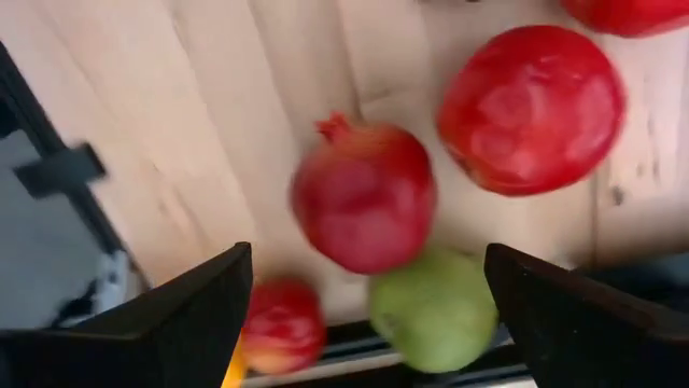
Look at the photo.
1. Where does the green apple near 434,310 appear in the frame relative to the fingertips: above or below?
below
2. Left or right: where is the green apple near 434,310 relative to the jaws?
right
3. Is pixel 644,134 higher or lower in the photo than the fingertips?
higher
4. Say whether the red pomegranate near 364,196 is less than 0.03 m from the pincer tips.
no
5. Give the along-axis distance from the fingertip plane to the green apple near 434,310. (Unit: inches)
approximately 2.2 in
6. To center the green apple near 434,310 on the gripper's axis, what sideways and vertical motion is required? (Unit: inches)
1.5 in right, 2.6 in down
